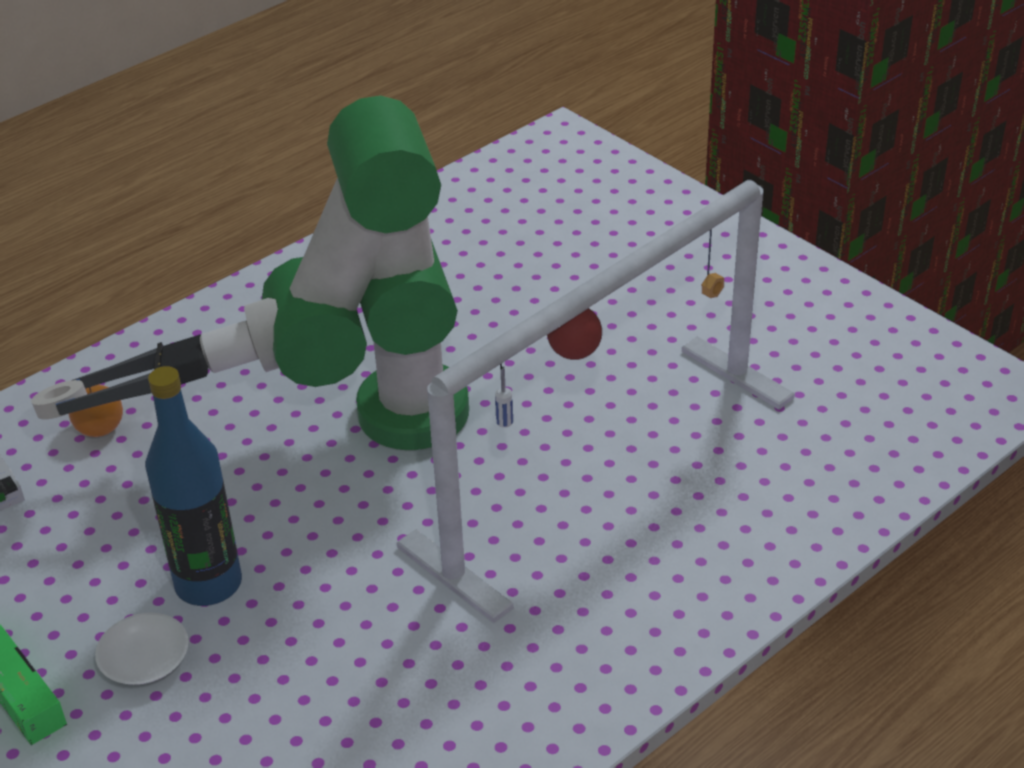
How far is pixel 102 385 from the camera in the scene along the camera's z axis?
6.630 feet

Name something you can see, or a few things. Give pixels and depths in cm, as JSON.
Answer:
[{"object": "nut", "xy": [712, 285], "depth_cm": 191.2}, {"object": "screwdriver", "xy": [503, 404], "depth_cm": 173.5}]

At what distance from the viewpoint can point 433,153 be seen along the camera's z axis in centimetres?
416.4

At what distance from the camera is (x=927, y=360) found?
2.098 m

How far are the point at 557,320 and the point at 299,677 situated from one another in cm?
46.3

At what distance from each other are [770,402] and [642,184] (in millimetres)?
506

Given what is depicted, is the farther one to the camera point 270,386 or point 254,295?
point 254,295

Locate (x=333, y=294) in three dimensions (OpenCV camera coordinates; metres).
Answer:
(-0.200, -0.100, 1.848)

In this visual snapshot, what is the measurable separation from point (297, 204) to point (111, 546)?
2210 mm

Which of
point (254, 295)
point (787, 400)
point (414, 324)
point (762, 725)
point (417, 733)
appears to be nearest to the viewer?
point (417, 733)

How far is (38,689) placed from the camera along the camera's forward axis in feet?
5.534

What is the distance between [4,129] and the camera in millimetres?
4307

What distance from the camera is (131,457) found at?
200.2 cm

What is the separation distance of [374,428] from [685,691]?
51.7 centimetres

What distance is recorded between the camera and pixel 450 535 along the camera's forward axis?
5.825 feet

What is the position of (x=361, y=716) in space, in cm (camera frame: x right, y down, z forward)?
(-15.5, 34.2, 169.8)

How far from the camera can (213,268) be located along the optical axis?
3823 mm

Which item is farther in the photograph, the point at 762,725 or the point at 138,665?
the point at 762,725
